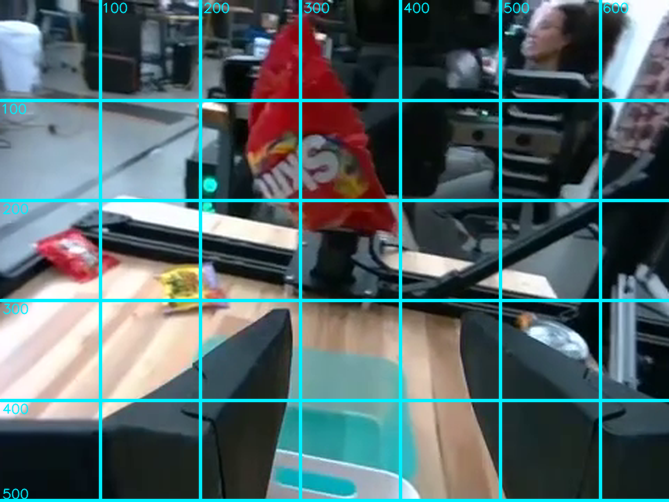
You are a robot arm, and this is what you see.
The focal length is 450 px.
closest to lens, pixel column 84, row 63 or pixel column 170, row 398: pixel column 170, row 398
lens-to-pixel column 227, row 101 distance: 252 mm
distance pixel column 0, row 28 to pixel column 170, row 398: 5620 mm
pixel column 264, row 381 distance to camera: 78 mm
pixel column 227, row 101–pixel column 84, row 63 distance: 5655 mm
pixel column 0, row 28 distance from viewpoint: 4249 mm
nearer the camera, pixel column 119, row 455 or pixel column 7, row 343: pixel column 119, row 455
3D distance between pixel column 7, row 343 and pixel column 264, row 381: 503 mm
